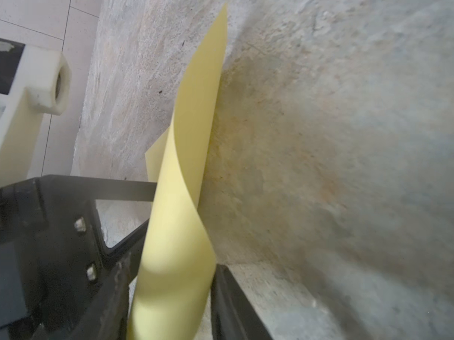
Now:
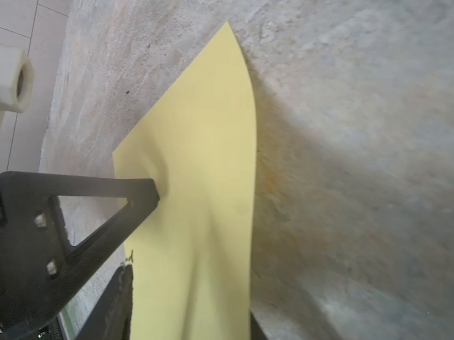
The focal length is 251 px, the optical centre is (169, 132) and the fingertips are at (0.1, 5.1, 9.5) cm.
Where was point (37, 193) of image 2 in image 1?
[77, 197]
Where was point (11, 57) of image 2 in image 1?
[50, 60]
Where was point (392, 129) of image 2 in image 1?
out of view
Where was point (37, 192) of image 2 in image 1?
[76, 196]
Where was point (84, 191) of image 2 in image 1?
[122, 196]
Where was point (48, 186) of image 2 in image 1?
[86, 190]
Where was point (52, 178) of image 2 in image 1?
[90, 182]
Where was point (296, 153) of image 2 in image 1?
[361, 160]
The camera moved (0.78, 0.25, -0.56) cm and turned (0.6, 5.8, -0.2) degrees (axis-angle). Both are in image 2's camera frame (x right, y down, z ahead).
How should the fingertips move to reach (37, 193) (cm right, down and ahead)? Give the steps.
Same point in image 1: (77, 197)
Lens distortion: small
Corrected for the turn = (77, 197) rotated by (-0.6, -5.8, 0.2) degrees = (46, 202)
Parallax in x = 46 - 37 = 9 px, too small to triangulate
Estimated depth ≈ 12.7 cm
Right of the camera ≈ -6.6 cm
Down from the camera ≈ 2.9 cm
Offset = (right, down, depth) - fingertips = (-6.6, 2.9, 12.7) - (0.1, 5.1, 9.5) = (-6.7, -2.2, 3.2) cm
Between the fingers? no
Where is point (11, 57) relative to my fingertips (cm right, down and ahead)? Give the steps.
Same point in image 1: (50, 60)
Lens distortion: small
Corrected for the turn = (50, 60) rotated by (-0.6, -5.8, 0.2) degrees = (18, 58)
Parallax in x = 18 - 11 = 7 px, too small to triangulate
Estimated depth ≈ 14.8 cm
Right of the camera ≈ -9.3 cm
Down from the camera ≈ -4.1 cm
Offset = (right, down, depth) - fingertips = (-9.3, -4.1, 14.8) - (0.1, 5.1, 9.5) = (-9.4, -9.2, 5.3) cm
Between the fingers? no
